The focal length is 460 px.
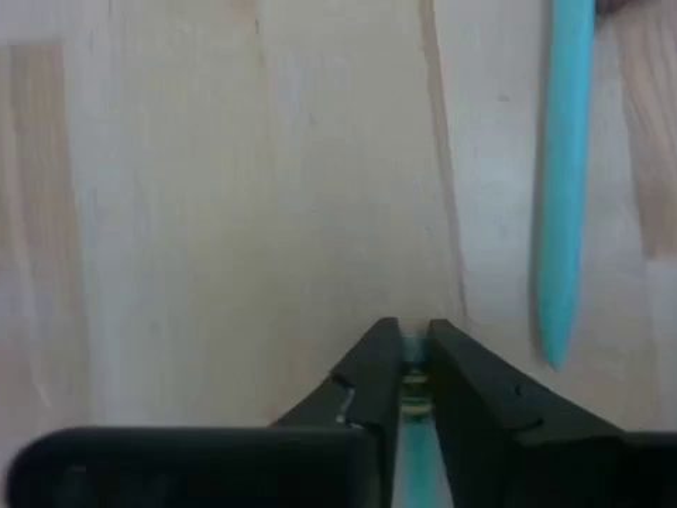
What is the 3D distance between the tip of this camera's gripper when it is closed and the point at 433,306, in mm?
17

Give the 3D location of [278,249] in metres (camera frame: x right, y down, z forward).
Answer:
(-0.012, -0.001, 0.097)

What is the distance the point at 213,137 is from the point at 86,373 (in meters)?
0.059

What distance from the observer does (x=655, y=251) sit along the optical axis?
0.292 feet

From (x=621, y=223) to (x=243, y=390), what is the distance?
8.6 centimetres

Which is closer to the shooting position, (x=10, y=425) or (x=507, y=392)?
(x=507, y=392)

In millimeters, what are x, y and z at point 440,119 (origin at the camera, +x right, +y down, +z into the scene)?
(21, -28, 94)

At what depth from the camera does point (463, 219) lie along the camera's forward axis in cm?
9.3

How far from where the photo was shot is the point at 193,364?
101 millimetres

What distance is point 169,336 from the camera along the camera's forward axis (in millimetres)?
102

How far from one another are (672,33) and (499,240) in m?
0.056

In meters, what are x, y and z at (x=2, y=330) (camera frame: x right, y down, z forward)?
(-0.075, 0.017, 0.106)

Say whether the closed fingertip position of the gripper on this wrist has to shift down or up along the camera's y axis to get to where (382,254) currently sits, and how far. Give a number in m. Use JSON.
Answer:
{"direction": "up", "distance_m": 0.019}

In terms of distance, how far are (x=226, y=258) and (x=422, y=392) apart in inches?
1.96

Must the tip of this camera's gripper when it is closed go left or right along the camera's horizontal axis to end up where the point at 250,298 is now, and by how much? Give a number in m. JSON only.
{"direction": "left", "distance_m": 0.036}

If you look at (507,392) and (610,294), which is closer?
(507,392)

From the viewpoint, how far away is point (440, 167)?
3.67 inches

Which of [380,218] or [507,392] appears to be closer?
[507,392]

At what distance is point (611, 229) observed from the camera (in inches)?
3.54

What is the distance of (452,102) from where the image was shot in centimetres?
9.3

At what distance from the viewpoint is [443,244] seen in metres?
0.093

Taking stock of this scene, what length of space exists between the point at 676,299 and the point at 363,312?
6.4 centimetres

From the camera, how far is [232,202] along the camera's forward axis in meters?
0.100

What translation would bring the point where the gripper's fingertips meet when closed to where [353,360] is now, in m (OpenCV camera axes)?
(-0.015, -0.001, -0.028)
